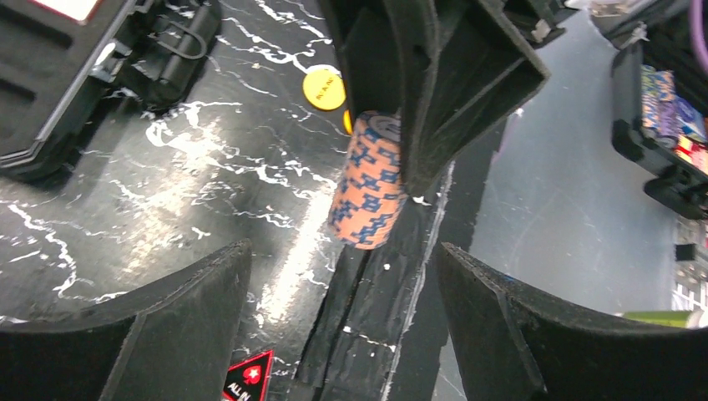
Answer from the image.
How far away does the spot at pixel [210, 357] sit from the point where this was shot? 11 cm
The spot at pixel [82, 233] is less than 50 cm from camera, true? yep
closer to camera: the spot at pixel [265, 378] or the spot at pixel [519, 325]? the spot at pixel [519, 325]
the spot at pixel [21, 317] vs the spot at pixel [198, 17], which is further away the spot at pixel [198, 17]
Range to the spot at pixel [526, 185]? 49 cm
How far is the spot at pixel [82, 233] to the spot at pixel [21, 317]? 7 cm
